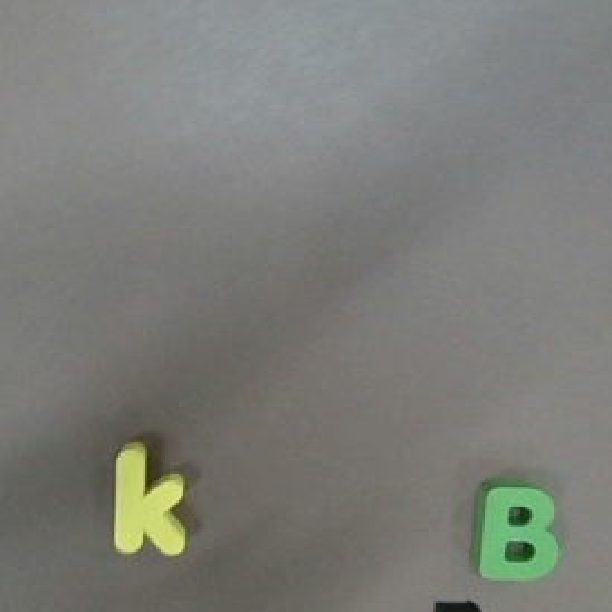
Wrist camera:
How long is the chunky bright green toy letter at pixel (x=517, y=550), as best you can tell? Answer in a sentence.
Measured along its longest side, the chunky bright green toy letter at pixel (x=517, y=550) is about 3.1 centimetres.

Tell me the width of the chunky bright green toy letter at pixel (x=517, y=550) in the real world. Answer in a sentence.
For the chunky bright green toy letter at pixel (x=517, y=550), the width is 2.2 centimetres.

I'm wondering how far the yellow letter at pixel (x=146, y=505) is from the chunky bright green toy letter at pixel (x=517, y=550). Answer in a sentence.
The segment joining the chunky bright green toy letter at pixel (x=517, y=550) and the yellow letter at pixel (x=146, y=505) has a length of 12.0 centimetres.

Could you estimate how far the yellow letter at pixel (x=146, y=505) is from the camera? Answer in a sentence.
The distance between the lens and the yellow letter at pixel (x=146, y=505) is 26.7 centimetres.

